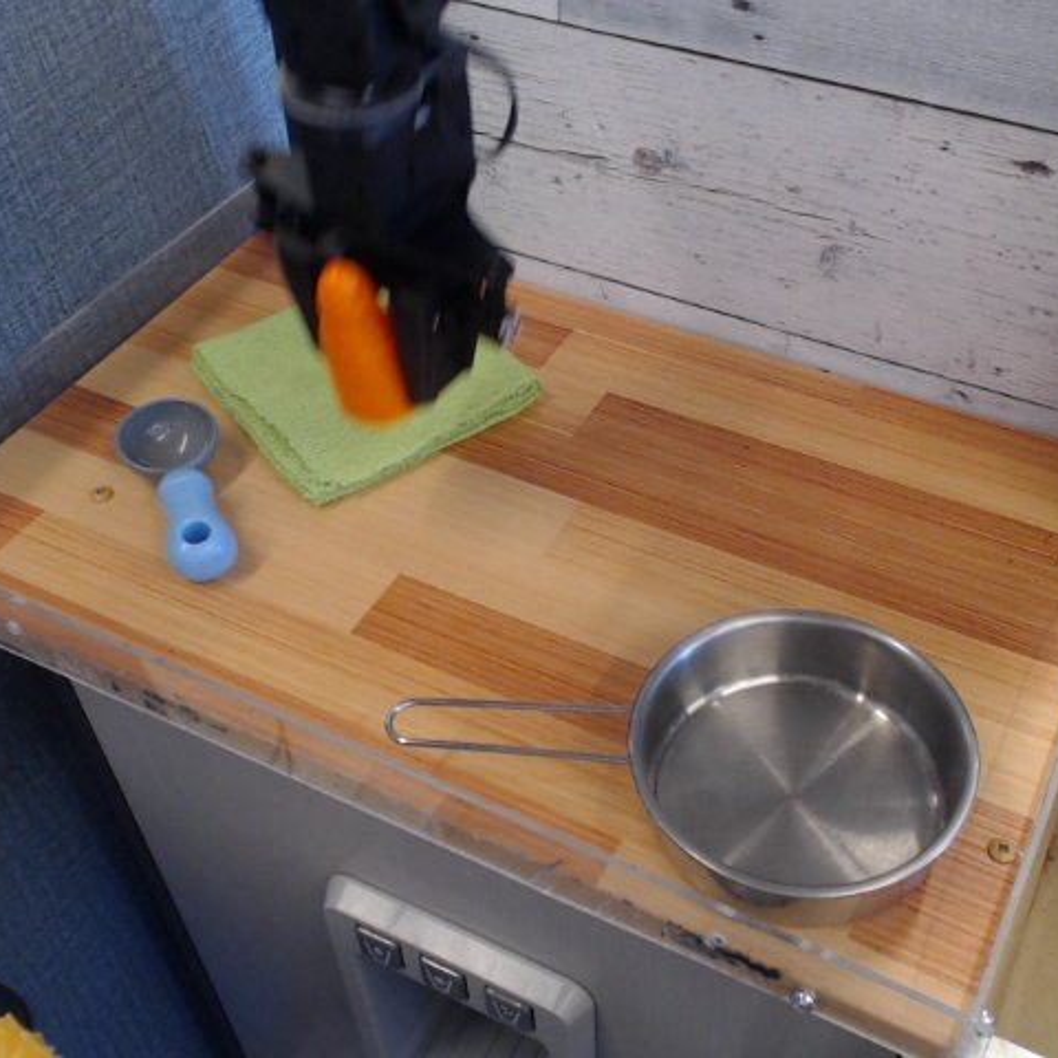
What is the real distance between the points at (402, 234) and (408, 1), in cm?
7.2
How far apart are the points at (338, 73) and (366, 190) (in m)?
0.035
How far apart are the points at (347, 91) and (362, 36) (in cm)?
1.9
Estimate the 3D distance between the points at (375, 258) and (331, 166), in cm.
4.0
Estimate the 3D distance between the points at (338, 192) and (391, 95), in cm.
3.9
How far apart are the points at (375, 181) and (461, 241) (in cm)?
3.1
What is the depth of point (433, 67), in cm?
37.7
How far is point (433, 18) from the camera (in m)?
0.364
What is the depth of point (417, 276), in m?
0.412
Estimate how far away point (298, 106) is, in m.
0.359
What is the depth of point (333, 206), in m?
0.395
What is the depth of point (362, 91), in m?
0.360
